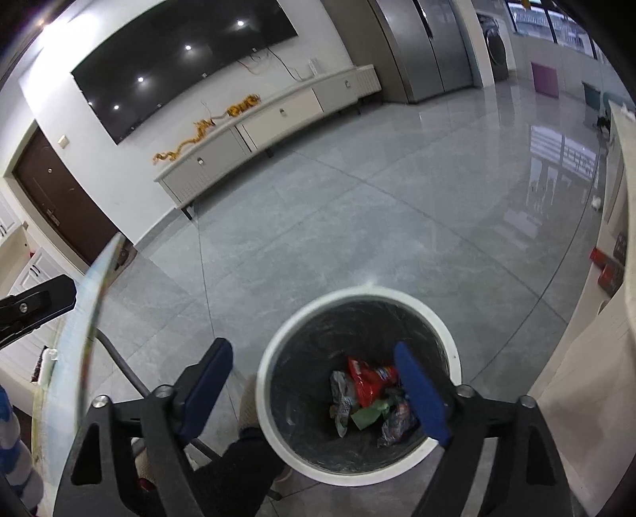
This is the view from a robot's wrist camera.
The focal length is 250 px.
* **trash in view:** yes
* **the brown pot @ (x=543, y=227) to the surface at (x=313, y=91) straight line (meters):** no brown pot visible
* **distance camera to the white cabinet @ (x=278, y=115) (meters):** 1.41
